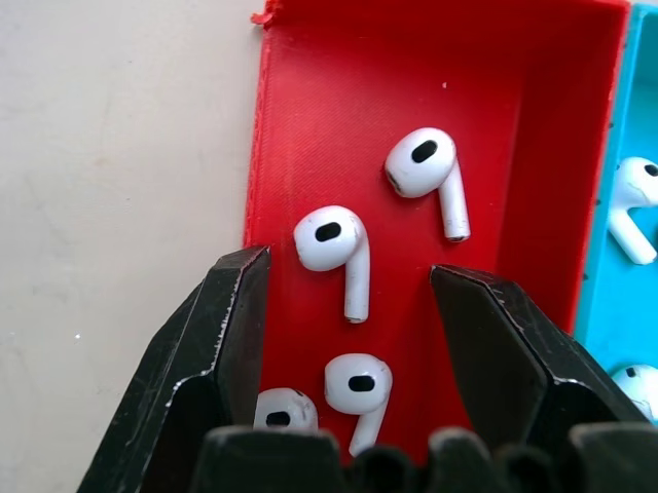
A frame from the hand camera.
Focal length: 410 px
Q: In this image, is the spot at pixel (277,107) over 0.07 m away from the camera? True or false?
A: True.
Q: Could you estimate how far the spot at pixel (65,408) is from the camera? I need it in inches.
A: 4.1 in.
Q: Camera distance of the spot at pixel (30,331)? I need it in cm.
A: 10.1 cm.
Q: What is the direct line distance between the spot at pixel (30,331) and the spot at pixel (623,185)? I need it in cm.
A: 15.8 cm.
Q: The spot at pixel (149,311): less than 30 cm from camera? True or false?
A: True.
